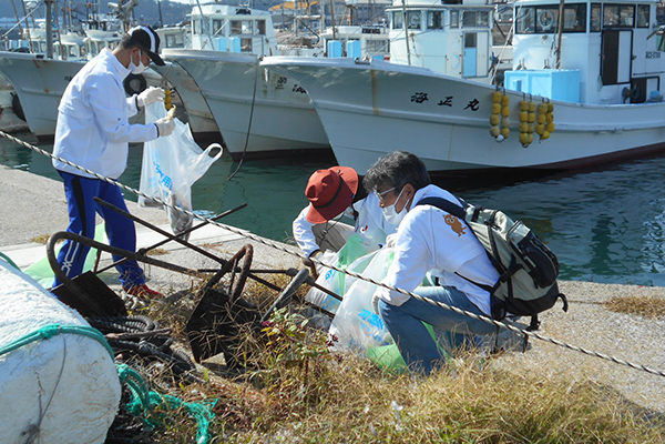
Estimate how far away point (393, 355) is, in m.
3.27
